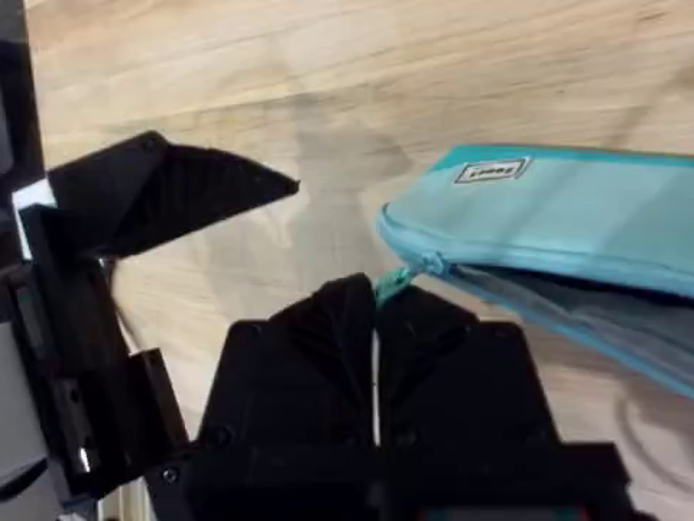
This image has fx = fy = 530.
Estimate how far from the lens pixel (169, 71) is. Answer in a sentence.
The camera is 46.6 cm from pixel (169, 71).
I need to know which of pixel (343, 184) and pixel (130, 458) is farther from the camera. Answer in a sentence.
Pixel (343, 184) is more distant.
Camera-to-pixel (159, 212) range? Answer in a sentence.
The camera is 24.3 cm from pixel (159, 212).
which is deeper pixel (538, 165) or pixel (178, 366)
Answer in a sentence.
That would be pixel (178, 366).
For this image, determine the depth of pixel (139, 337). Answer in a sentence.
It's 56.0 cm away.
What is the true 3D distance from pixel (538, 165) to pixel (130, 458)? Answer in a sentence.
I get 22.6 cm.
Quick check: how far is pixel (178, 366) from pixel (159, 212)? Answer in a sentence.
They're about 31.6 cm apart.
